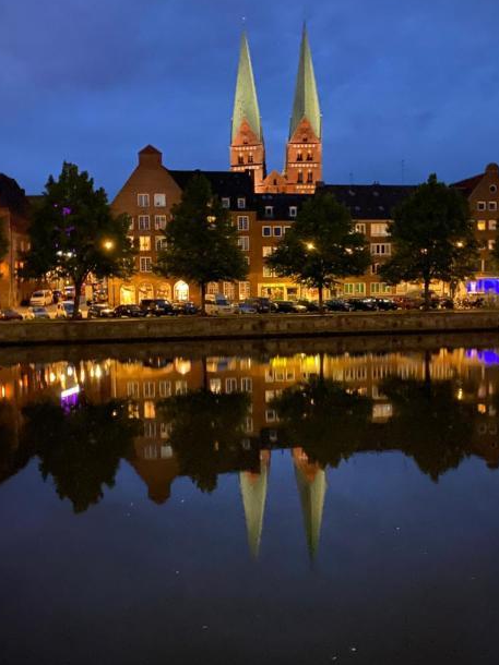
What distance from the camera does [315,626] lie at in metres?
11.0

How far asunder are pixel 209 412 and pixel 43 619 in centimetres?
1877

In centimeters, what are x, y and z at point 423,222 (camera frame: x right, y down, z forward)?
(1812, -1145, 7682)

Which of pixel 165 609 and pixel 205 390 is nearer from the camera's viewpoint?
pixel 165 609

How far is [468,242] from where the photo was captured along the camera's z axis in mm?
78144

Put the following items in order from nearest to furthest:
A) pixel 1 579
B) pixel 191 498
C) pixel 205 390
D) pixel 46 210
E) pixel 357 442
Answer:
pixel 1 579 → pixel 191 498 → pixel 357 442 → pixel 205 390 → pixel 46 210

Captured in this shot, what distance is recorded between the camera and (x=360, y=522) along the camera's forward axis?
15696 millimetres

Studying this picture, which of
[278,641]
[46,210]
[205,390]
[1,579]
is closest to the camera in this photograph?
[278,641]

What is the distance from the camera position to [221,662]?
1002 cm

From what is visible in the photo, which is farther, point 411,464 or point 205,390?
point 205,390

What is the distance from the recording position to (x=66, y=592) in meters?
12.7

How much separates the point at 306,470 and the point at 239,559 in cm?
670

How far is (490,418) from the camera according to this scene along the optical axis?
27258 mm

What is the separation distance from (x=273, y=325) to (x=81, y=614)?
56.0 metres

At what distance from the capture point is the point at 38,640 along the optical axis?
10.9m

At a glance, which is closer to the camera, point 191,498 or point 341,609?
point 341,609

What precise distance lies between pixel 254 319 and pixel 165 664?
189ft

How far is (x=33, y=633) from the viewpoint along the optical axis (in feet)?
36.5

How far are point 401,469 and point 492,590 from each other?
814 cm

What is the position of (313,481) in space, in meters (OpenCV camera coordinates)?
(1.66, 3.84, 19.06)

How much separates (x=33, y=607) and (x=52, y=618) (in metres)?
0.60

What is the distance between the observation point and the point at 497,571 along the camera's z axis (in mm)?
12757

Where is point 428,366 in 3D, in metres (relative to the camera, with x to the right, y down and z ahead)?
(10.93, 2.10, 44.87)
